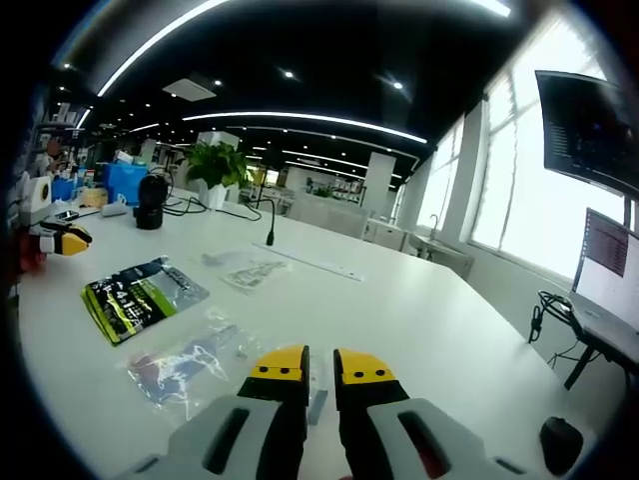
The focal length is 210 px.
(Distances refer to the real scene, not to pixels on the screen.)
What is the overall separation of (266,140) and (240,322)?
6044 mm

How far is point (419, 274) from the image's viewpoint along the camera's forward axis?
0.645 metres

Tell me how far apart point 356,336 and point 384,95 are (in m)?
3.535

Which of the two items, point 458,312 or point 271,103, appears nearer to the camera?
point 458,312

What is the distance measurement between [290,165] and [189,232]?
4900 mm

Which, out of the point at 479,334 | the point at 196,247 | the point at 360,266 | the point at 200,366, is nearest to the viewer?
the point at 200,366

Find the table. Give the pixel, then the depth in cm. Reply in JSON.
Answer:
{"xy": [419, 310], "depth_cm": 38.5}

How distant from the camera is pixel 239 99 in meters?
3.322

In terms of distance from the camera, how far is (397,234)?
2843 mm

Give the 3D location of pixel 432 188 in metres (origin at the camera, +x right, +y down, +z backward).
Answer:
(1.900, -1.078, -3.514)

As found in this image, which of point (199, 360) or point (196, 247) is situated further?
point (196, 247)

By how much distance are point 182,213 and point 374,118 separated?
390.1cm

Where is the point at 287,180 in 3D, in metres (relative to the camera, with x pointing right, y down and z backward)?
(-1.082, -1.628, -4.980)

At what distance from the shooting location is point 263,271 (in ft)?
1.234

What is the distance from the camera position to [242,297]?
0.277 m

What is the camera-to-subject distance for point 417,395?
0.563 ft

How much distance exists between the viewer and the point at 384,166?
4.709 metres

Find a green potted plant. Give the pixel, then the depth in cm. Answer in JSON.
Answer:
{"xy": [220, 165], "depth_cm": 77.0}

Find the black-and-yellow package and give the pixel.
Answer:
(140, 295)

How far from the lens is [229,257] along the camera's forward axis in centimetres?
39.1
